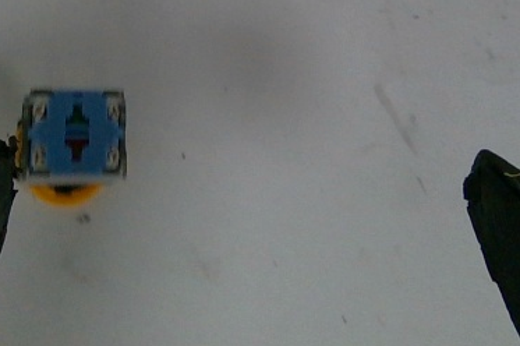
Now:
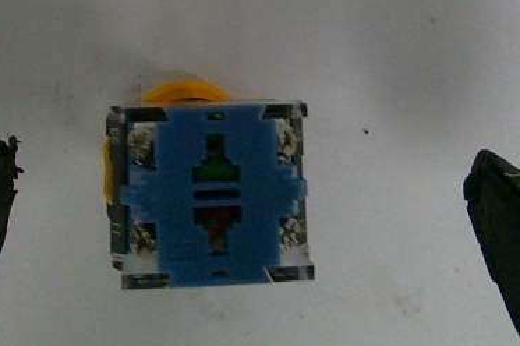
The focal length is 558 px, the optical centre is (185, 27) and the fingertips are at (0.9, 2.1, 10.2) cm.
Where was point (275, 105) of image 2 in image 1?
[108, 91]
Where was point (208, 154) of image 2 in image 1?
[73, 113]
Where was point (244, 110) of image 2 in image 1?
[92, 93]
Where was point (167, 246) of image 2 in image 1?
[51, 156]
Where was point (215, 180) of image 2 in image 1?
[76, 126]
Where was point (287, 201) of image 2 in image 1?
[112, 138]
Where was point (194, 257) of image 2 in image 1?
[64, 161]
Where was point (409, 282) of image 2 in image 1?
[211, 254]
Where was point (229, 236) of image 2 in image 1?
[82, 153]
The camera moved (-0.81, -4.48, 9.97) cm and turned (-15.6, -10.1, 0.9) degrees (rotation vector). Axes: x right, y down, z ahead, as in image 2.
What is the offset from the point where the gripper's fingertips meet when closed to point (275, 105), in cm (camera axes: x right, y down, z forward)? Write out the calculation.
Match in image 1: (108, 91)
Lens distortion: small
Without the rotation = (108, 91) rotated by (15.6, 10.1, -0.9) degrees = (207, -62)
Shift in y = -62 - 105 = -167 px
Pixels from centre = -62 - 27 = -89 px
Depth = (focal length * move down - pixels from centre * move ahead) / shift = (558 * (-4.48) - (-89) * 9.97) / (-167) = (-2499.84 - (-887.33)) / (-167) = -1612.51 / (-167) = 9.7 cm
Right of the camera = (x - centre x) * depth / focal length = (275 - 185) * 9.7 / 558 = 1.6 cm
Down from the camera = (y - centre y) * depth / focal length = (105 - 27) * 9.7 / 558 = 1.4 cm
Offset = (right, down, depth) - fingertips = (1.6, 1.4, 9.7) - (0.9, 2.1, 10.2) = (0.7, -0.7, -0.5) cm
Between the fingers? yes
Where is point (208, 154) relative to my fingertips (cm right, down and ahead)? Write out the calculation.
Match in image 1: (73, 113)
Lens distortion: small
Without the rotation = (73, 113) rotated by (15.6, 10.1, -0.9) degrees = (174, -40)
Shift in y = -40 - 154 = -194 px
Pixels from centre = -40 - 27 = -67 px
Depth = (focal length * move down - pixels from centre * move ahead) / shift = (558 * (-4.48) - (-67) * 9.97) / (-194) = (-2499.84 - (-667.99)) / (-194) = -1831.85 / (-194) = 9.4 cm
Right of the camera = (x - centre x) * depth / focal length = (208 - 185) * 9.4 / 558 = 0.4 cm
Down from the camera = (y - centre y) * depth / focal length = (154 - 27) * 9.4 / 558 = 2.1 cm
Offset = (right, down, depth) - fingertips = (0.4, 2.1, 9.4) - (0.9, 2.1, 10.2) = (-0.5, 0.0, -0.8) cm
Between the fingers? yes
